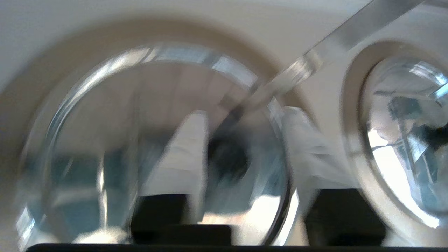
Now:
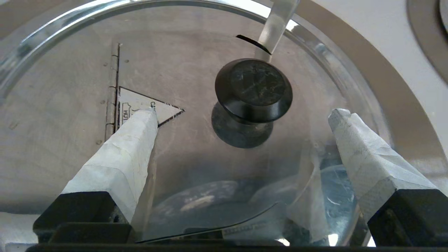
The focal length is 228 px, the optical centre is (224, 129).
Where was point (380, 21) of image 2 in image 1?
[320, 89]
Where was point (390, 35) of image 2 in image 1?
[323, 103]
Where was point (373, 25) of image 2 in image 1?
[315, 92]
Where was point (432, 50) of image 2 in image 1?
[345, 118]
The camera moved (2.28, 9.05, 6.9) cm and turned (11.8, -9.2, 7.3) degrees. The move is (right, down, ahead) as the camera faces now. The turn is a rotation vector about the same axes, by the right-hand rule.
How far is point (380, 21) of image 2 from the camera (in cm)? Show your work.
In image 1: (320, 89)
Lens distortion: small
With the camera's turn undone = (320, 89) rotated by (-11.8, 9.2, -7.3) degrees = (361, 120)
Parallax in y = 120 − 21 = 99 px
Pixels from centre = 120 − 129 = -9 px
Depth = (focal length × move down − pixels from centre × move ahead) ÷ parallax = (228 × 9.05 − (-9) × 6.9) ÷ 99 = (2063.4 − (-62.1)) ÷ 99 = 2125.5 ÷ 99 = 21.5 cm
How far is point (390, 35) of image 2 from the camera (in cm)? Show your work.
In image 1: (323, 103)
Lens distortion: small
With the camera's turn undone = (323, 103) rotated by (-11.8, 9.2, -7.3) degrees = (368, 134)
Parallax in y = 134 − 35 = 99 px
Pixels from centre = 134 − 129 = 5 px
Depth = (focal length × move down − pixels from centre × move ahead) ÷ parallax = (228 × 9.05 − 5 × 6.9) ÷ 99 = (2063.4 − 34.5) ÷ 99 = 2028.9 ÷ 99 = 20.5 cm
